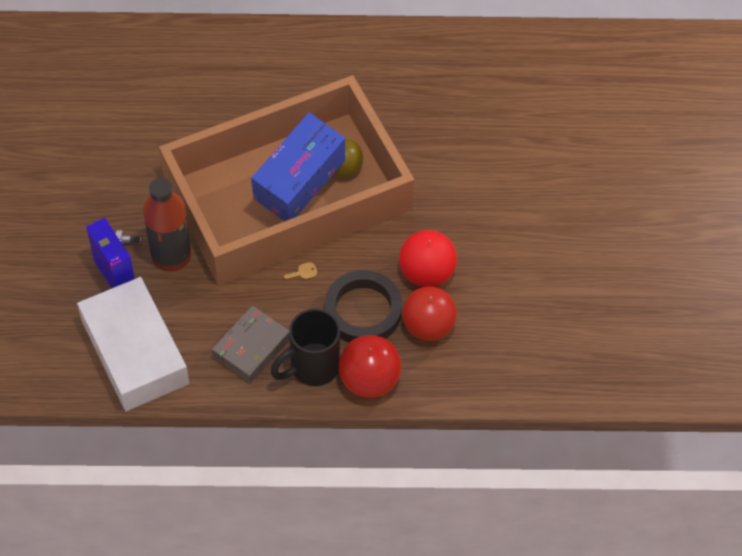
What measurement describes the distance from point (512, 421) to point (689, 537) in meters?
0.523

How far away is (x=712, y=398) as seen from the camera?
90.06 inches

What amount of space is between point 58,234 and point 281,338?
36.5cm

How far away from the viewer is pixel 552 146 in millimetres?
2495

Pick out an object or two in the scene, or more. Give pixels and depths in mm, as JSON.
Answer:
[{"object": "bottle", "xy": [166, 227], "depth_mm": 2278}]

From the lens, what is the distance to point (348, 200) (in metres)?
2.351

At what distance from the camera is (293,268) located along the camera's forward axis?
238.1 cm

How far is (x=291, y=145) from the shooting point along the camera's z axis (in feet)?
7.673

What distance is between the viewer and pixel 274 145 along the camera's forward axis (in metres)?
2.485

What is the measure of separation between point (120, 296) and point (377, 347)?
0.358 metres

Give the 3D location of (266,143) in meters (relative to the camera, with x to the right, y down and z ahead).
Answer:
(-0.151, -0.196, 2.481)

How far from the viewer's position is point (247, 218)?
7.937 ft

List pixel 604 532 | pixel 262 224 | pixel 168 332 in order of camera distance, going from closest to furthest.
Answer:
pixel 604 532, pixel 168 332, pixel 262 224

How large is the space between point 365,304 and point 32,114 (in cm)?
58.3

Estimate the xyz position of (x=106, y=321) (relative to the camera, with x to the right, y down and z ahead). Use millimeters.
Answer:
(-352, 57, 2275)

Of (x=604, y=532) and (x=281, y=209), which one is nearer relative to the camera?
(x=604, y=532)

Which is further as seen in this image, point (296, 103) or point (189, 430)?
point (189, 430)

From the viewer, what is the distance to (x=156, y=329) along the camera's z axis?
7.447 feet
